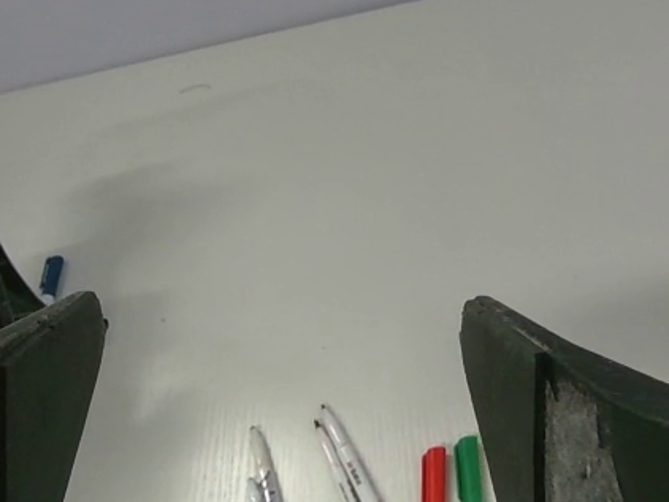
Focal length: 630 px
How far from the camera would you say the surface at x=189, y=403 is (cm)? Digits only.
43.6
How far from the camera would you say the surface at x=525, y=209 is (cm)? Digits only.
46.4
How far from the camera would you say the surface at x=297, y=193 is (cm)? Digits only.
52.4
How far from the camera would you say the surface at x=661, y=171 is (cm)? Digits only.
45.6
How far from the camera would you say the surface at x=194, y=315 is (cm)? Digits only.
47.7
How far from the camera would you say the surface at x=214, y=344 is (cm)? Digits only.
45.9
